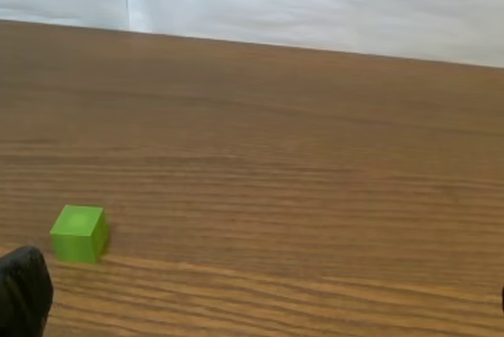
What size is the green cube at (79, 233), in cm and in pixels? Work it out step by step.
Real span ≈ 3.6 cm
Opposite edges: (50, 232), (108, 235)
Apparent span = √((108 − 50)² + (235 − 232)²) = 58 px
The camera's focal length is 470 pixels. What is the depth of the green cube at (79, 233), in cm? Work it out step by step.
Depth = focal length × real span / apparent span = 470 × 3.6 / 58 = 29.2 cm
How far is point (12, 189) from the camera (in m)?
0.362
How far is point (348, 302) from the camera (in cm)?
29.6
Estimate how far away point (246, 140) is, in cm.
44.3
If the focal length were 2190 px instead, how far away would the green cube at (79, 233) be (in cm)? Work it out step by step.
Depth = focal length × real span / apparent span = 2190 × 3.6 / 58 = 135.9 cm
